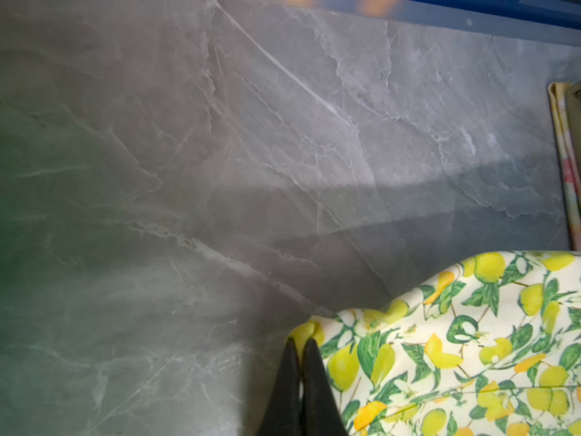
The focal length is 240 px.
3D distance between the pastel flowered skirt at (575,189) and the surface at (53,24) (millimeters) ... 448
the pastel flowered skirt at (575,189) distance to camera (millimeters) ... 246
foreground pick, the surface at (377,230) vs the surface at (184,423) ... surface at (184,423)
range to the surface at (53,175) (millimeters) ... 127
